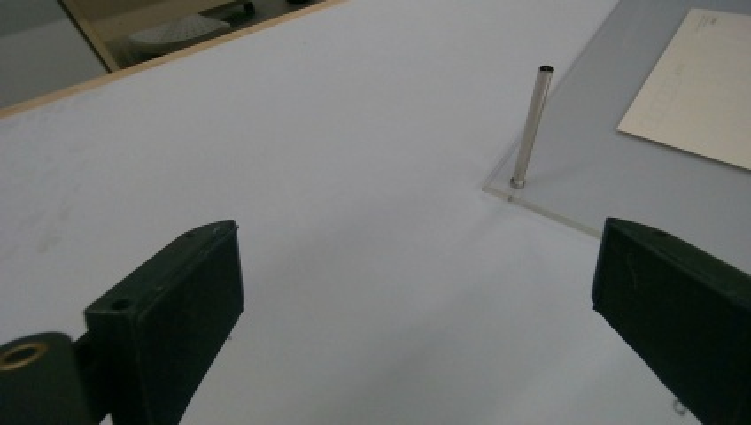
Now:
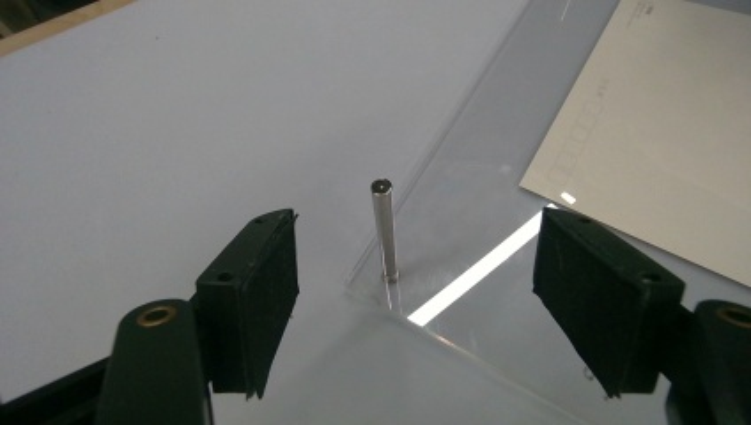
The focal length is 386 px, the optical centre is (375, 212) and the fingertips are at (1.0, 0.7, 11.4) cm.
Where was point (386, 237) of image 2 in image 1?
[528, 134]
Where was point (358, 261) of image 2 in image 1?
[490, 174]
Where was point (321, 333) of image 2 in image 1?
[464, 219]
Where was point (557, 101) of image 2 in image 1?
[640, 78]
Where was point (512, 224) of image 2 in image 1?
[614, 155]
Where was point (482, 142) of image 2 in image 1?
[581, 103]
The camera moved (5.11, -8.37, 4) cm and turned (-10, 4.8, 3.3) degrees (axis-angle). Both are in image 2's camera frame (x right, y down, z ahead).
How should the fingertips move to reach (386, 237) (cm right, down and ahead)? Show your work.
Same point in image 1: (528, 134)
Lens distortion: small
With the camera's turn undone = (528, 134) rotated by (10, -4.8, -3.3) degrees = (492, 56)
Parallax in y = 56 − 237 = -181 px
Pixels from centre = 56 − 212 = -156 px
Depth = (focal length × move down − pixels from centre × move ahead) / parallax = (386 × (-8.37) − (-156) × 4) / (-181) = (-3230.82 − (-624)) / (-181) = -2606.82 / (-181) = 14.4 cm
Right of the camera = (x − centre x) × depth / focal length = (386 − 375) × 14.4 / 386 = 0.4 cm
Down from the camera = (y − centre y) × depth / focal length = (237 − 212) × 14.4 / 386 = 0.9 cm
From the fingertips = (right, down, depth) − fingertips = (0.4, 0.9, 14.4) − (1.0, 0.7, 11.4) = (-0.6, 0.2, 3.0) cm
Between the fingers? no
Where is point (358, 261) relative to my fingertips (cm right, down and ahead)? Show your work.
Same point in image 1: (490, 174)
Lens distortion: small
With the camera's turn undone = (490, 174) rotated by (10, -4.8, -3.3) degrees = (454, 100)
Parallax in y = 100 − 261 = -161 px
Pixels from centre = 100 − 212 = -112 px
Depth = (focal length × move down − pixels from centre × move ahead) / parallax = (386 × (-8.37) − (-112) × 4) / (-161) = (-3230.82 − (-448)) / (-161) = -2782.82 / (-161) = 17.3 cm
Right of the camera = (x − centre x) × depth / focal length = (358 − 375) × 17.3 / 386 = -0.8 cm
Down from the camera = (y − centre y) × depth / focal length = (261 − 212) × 17.3 / 386 = 2.2 cm
From the fingertips = (right, down, depth) − fingertips = (-0.8, 2.2, 17.3) − (1.0, 0.7, 11.4) = (-1.8, 1.5, 5.9) cm
Between the fingers? no
